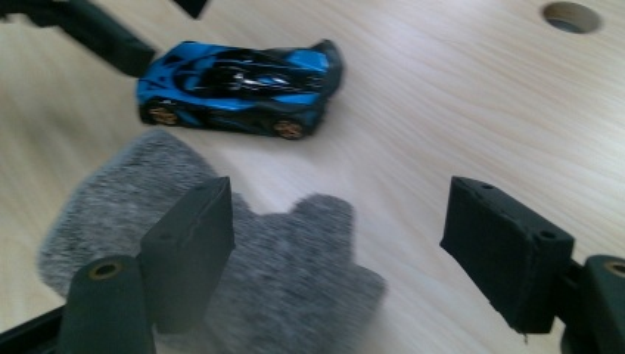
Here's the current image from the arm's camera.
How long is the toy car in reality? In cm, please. It comes to about 13.5 centimeters.
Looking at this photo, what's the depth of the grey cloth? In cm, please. Roughly 13.8 centimeters from the viewpoint.
